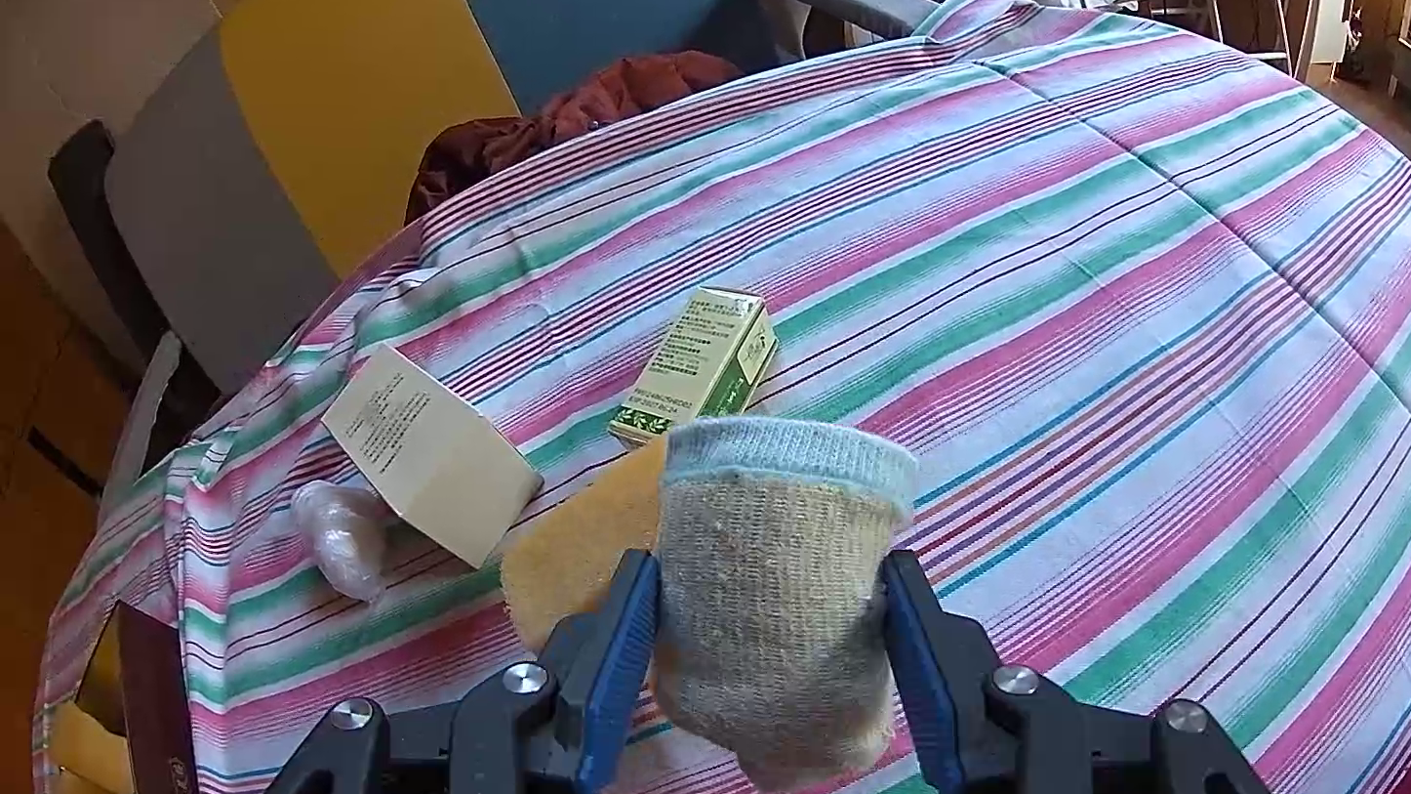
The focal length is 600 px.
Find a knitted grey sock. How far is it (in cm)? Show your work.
Position in the image: (778, 516)
Opposite edges: (662, 593), (881, 614)
Size in the image = √((881 - 662)² + (614 - 593)²) = 220 px
Physical size ≈ 4.2 cm
Depth = focal length · physical size / size in the image = 600 · 4.2 / 220 = 11.5 cm
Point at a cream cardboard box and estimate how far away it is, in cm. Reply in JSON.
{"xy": [430, 454], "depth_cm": 19.5}
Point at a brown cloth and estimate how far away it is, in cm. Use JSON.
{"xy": [474, 150], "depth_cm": 50.3}
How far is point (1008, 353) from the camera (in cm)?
22.2
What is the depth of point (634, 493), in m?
0.161
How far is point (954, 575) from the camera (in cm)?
17.9
